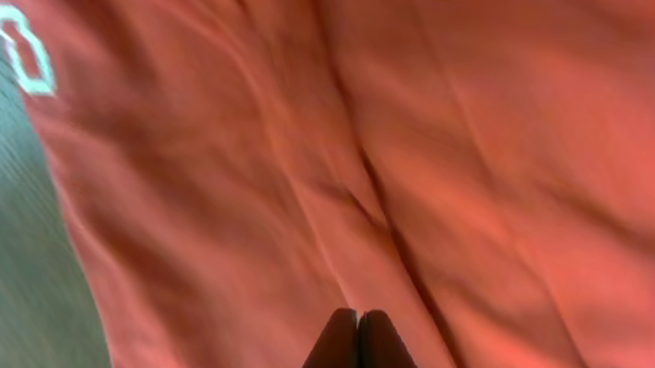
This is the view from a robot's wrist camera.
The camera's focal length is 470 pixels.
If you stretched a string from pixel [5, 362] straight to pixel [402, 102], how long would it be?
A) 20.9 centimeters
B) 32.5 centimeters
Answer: A
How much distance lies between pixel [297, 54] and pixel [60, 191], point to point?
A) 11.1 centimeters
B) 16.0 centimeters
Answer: A
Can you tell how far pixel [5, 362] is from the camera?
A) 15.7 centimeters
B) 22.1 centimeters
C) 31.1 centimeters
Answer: B
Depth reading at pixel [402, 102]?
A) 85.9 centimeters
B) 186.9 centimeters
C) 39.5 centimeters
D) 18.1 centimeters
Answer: D
